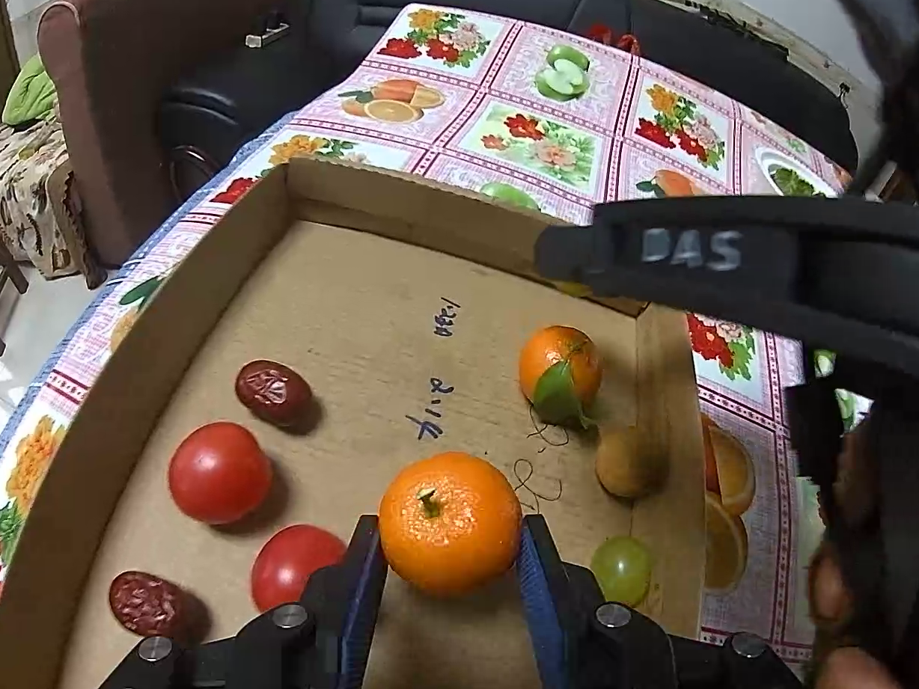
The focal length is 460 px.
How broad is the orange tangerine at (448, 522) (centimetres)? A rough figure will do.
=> Maybe 4 centimetres.
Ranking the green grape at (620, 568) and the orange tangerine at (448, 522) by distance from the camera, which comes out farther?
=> The farther one is the green grape.
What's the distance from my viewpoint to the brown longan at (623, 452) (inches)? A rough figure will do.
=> That's 6 inches.
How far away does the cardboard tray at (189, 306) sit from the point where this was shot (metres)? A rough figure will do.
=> It's 0.16 metres away.
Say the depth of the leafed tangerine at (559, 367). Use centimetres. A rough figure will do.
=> About 16 centimetres.
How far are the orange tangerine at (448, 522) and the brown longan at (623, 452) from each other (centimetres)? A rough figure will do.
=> Just about 9 centimetres.
